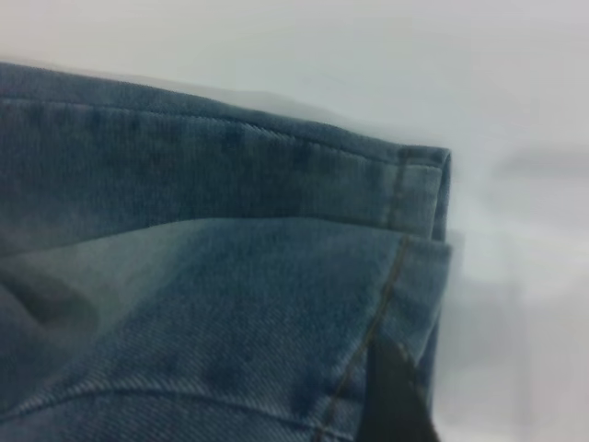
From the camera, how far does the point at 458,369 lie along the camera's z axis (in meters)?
0.242

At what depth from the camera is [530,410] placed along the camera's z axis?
234mm

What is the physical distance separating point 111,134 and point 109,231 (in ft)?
0.160

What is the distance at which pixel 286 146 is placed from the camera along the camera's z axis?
0.864ft

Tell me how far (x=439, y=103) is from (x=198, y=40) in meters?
0.119

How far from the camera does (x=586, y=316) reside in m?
0.230

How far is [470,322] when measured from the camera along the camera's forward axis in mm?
242

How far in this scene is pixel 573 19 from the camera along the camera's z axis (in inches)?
8.97

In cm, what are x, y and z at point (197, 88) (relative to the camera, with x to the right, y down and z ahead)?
(-4.5, -6.7, 27.5)

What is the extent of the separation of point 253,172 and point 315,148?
0.103ft

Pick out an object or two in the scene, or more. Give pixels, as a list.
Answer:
- leg (276, 304)

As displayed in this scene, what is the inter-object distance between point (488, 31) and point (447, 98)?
0.032m

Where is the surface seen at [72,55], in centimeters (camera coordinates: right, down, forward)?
(-11.2, -8.8, 29.0)

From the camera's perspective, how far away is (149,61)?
278 mm

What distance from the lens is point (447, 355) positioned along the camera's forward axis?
0.244 metres
